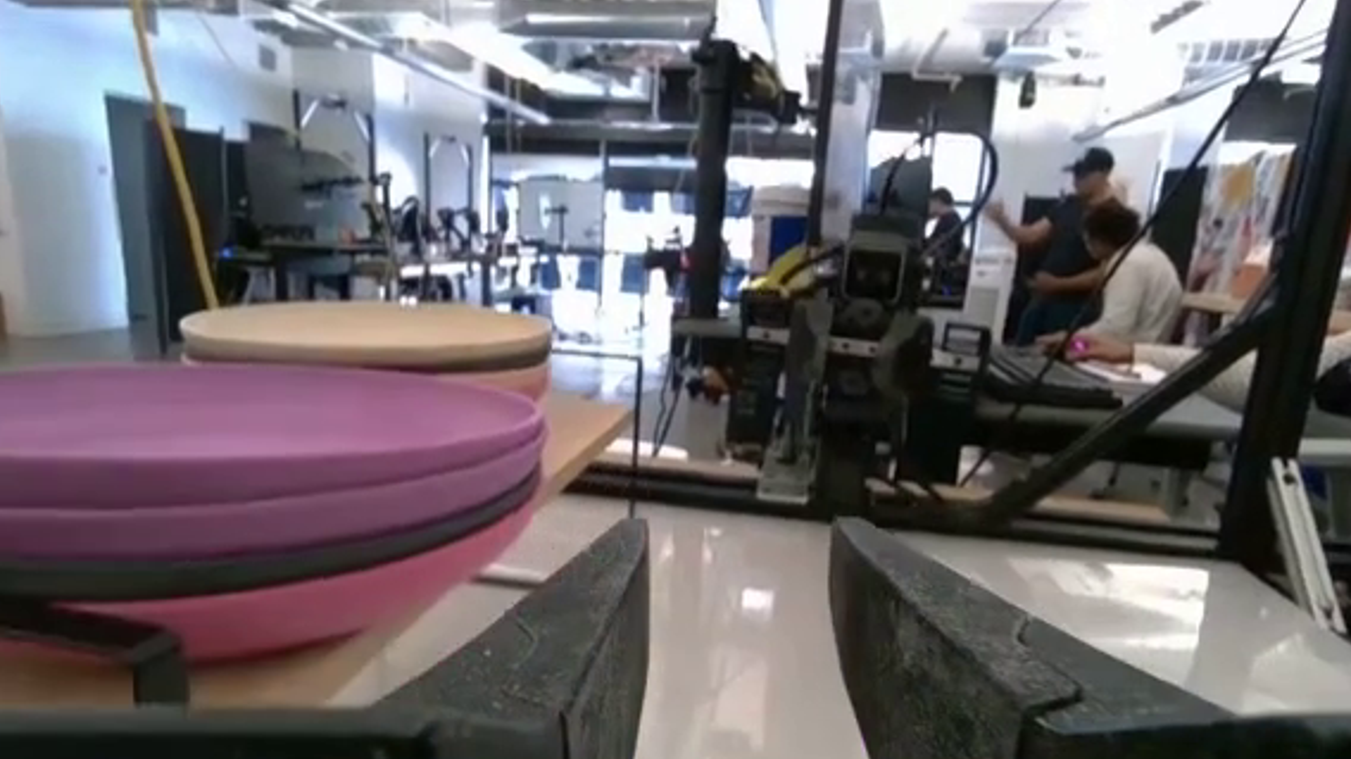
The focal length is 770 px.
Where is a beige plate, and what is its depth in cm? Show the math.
Pixel: (424, 343)
Opposite edges: (181, 328), (547, 339)
Size in pixels = sqrt((547 - 181)^2 + (339 - 328)^2) = 366 px
Actual size: about 18.1 cm
Distance from the camera = focal length * actual size / size in pixels = 770 * 18.1 / 366 = 38.1 cm
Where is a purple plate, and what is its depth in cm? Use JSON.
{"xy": [146, 434], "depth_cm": 28.3}
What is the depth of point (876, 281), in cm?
61.0
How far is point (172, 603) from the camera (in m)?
0.167
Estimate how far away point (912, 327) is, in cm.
56.8
